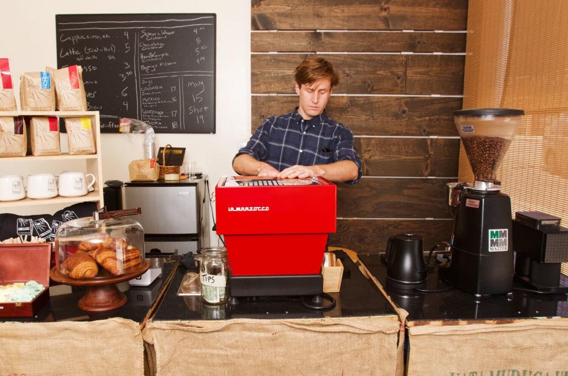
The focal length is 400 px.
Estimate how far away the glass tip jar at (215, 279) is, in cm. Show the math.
Edge pixels: (212, 246), (215, 304)
Actual size ≈ 17.3 cm
Size in the image = sqrt((215 - 212)^2 + (304 - 246)^2) = 58 px
Distance from the camera = focal length * actual size / size in the image = 400 * 17.3 / 58 = 119.3 cm
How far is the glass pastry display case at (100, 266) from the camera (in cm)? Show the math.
Edge pixels: (98, 211), (98, 312)
Actual size ≈ 30.2 cm
Size in the image = 312 - 211 = 101 px
Distance from the camera = focal length * actual size / size in the image = 400 * 30.2 / 101 = 119.6 cm
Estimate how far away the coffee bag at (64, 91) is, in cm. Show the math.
Edge pixels: (67, 66), (67, 111)
Actual size ≈ 23.3 cm
Size in the image = 111 - 66 = 45 px
Distance from the camera = focal length * actual size / size in the image = 400 * 23.3 / 45 = 207.1 cm
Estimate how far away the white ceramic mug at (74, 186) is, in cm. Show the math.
Edge pixels: (57, 182), (95, 182)
Actual size ≈ 20.4 cm
Size in the image = 95 - 57 = 38 px
Distance from the camera = focal length * actual size / size in the image = 400 * 20.4 / 38 = 214.7 cm
